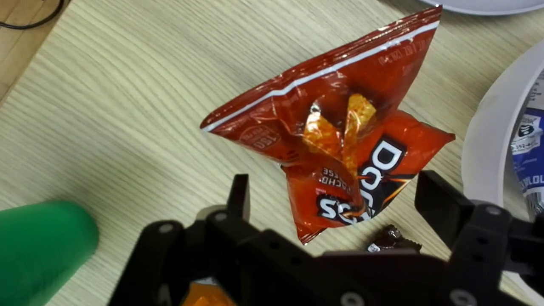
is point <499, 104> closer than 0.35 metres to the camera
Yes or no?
yes
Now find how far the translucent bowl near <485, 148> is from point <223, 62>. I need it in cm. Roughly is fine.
about 19 centimetres
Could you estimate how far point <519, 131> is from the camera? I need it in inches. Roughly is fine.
about 9 inches
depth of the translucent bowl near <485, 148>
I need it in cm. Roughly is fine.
about 19 centimetres
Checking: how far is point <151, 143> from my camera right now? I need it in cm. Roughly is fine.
about 24 centimetres
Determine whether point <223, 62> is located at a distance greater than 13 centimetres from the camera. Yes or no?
yes
